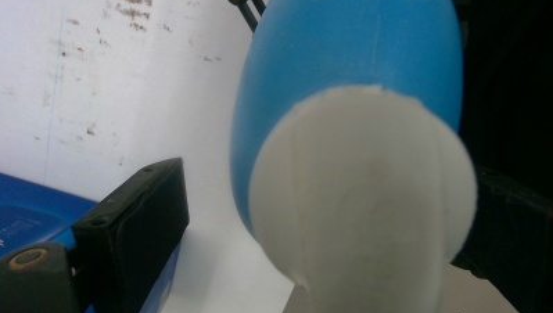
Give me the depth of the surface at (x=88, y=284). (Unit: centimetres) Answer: approximately 7 cm
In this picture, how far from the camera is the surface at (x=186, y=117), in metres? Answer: approximately 0.30 m
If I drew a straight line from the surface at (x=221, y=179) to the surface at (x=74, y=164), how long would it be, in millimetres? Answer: approximately 156 mm
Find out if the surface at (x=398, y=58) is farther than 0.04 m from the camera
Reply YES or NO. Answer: YES
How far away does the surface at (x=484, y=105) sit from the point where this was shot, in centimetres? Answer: approximately 34 cm
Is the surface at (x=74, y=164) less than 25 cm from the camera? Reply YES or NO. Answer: NO
